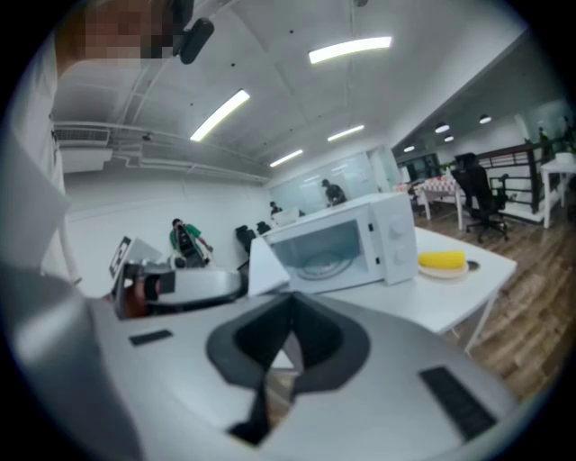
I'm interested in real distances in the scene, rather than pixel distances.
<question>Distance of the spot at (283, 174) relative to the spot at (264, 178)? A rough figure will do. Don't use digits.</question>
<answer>Eighty-five centimetres.</answer>
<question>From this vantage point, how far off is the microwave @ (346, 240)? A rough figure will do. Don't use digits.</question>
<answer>Fifty-seven centimetres.</answer>
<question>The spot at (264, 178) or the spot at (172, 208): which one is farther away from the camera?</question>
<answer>The spot at (264, 178).</answer>
